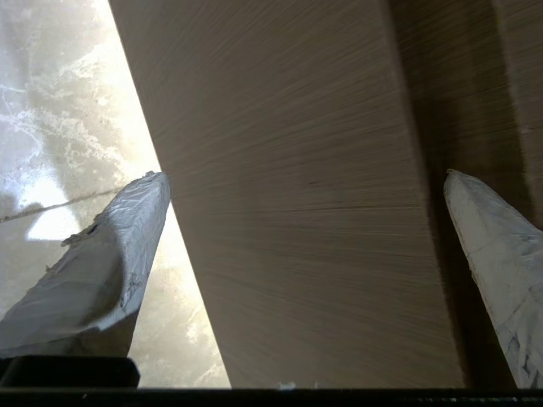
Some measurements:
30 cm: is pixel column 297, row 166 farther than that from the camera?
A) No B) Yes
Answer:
A
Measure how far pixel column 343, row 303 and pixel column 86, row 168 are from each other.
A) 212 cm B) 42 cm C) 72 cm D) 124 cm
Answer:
B
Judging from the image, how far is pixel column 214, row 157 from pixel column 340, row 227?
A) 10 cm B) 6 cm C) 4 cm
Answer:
A
